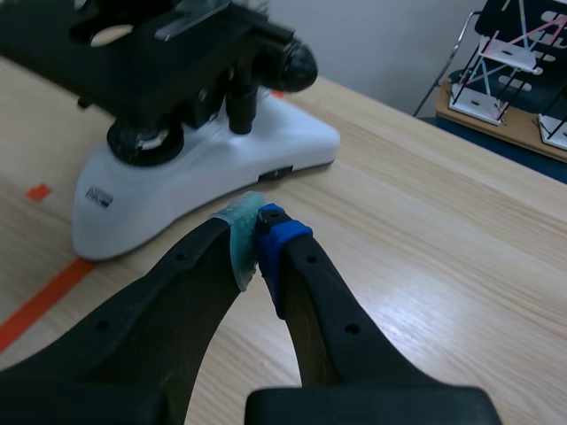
What's the distance to pixel (547, 167) from the camera position, in cm? Roughly is fine. Reply in plain English.

I'd estimate 105 centimeters.

What's the distance to pixel (102, 52) from the camera position, in cm? Roughly is fine. Reply in plain English.

I'd estimate 20 centimeters.

What's the distance to pixel (489, 254) from the camera position, in cm? Roughly is fine. Reply in plain English.

I'd estimate 39 centimeters.

What's the distance to pixel (180, 234) from the camera position, in cm? Roughly is fine. Reply in plain English.

I'd estimate 35 centimeters.

What's the distance to pixel (249, 238) from the camera position, in cm? Roughly is fine. Reply in plain English.

I'd estimate 12 centimeters.

What's the distance to pixel (214, 383) from the camera position, in cm? Roughly is fine. Reply in plain English.

I'd estimate 27 centimeters.

